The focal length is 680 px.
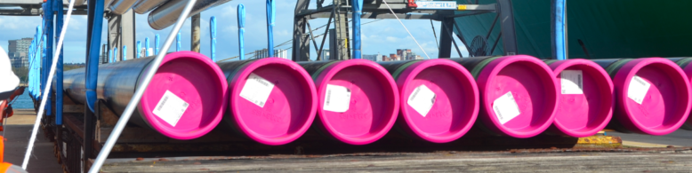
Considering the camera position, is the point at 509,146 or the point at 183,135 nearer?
the point at 183,135

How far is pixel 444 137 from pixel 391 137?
0.61 m

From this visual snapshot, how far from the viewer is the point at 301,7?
2732cm

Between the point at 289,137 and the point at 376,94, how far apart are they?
90cm

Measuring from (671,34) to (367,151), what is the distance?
16.7 meters

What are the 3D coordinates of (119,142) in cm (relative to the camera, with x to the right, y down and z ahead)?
(-184, 46, 551)

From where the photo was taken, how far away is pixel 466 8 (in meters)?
22.7

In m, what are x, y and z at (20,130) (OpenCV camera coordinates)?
(-9.76, 1.33, 20.20)

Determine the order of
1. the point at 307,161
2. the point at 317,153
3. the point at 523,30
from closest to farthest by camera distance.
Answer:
the point at 307,161 < the point at 317,153 < the point at 523,30

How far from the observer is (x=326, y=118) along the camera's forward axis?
18.2 feet

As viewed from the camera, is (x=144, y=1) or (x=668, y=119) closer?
(x=668, y=119)

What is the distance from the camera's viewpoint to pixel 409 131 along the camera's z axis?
5.75 m

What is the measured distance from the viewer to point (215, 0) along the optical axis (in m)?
11.3

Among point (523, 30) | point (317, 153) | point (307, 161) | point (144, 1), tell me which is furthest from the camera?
point (523, 30)

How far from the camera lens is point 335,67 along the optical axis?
18.3 ft

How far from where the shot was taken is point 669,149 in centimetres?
585

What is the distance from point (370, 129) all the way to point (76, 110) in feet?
16.6

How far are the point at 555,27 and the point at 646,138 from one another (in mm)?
8890

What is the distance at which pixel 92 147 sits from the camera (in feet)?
20.0

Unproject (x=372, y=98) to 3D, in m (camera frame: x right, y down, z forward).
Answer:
(0.22, 0.10, 5.82)

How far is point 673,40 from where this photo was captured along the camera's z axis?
786 inches

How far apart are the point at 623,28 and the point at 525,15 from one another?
609 centimetres

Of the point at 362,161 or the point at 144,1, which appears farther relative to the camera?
the point at 144,1
